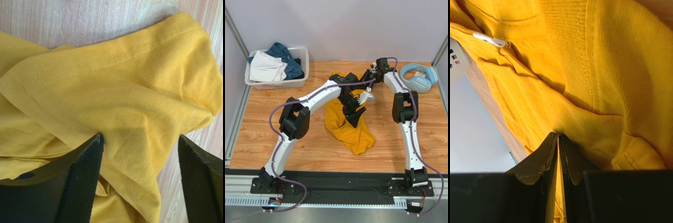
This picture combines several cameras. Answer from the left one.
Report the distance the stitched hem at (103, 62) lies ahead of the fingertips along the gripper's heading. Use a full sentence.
The axial distance from the jaws to the stitched hem at (103, 62) is 6.5 centimeters.
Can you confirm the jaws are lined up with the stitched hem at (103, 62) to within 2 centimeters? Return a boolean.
False
